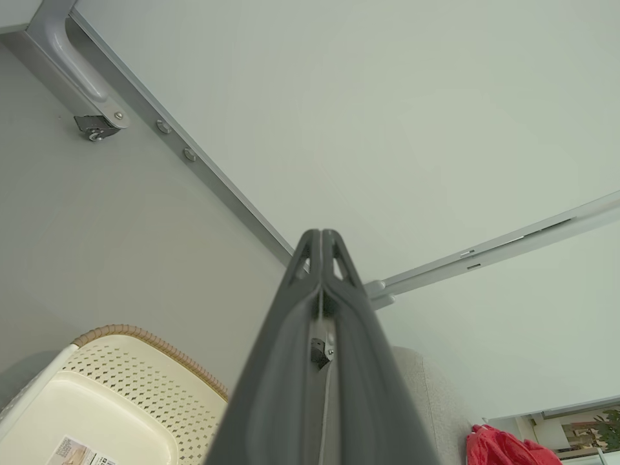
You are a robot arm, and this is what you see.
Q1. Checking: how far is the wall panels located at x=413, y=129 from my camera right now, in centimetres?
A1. 60.9

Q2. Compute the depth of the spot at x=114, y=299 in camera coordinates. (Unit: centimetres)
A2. 48.5

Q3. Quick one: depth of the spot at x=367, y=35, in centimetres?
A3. 51.3

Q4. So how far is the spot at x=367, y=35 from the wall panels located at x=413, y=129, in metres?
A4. 0.192

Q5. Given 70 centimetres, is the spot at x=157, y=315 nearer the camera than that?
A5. Yes

